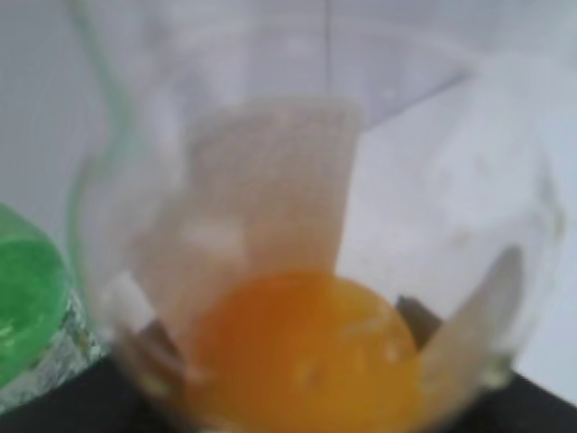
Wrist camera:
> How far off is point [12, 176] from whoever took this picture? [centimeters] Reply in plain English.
Point [12, 176] appears at a camera distance of 29.4 cm.
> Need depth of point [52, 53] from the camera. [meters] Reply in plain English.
The camera is separated from point [52, 53] by 0.285 m.
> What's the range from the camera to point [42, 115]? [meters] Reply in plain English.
The z-distance from the camera to point [42, 115] is 0.293 m.
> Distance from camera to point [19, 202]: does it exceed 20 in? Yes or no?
no
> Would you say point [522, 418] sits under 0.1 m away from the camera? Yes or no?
yes
